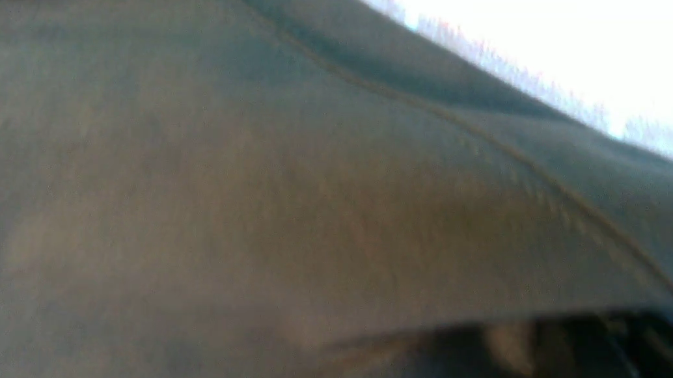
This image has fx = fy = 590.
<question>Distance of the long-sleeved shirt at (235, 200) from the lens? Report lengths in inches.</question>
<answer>Roughly 5.1 inches</answer>
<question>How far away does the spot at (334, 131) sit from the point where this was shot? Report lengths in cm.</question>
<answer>Roughly 12.6 centimetres</answer>
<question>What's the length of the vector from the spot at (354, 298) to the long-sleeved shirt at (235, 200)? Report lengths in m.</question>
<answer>Roughly 0.033 metres</answer>
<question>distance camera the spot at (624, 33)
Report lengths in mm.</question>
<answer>Roughly 121 millimetres</answer>
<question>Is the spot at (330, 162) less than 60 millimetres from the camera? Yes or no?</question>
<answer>No</answer>
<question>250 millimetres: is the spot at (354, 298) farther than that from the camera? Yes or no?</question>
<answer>No</answer>
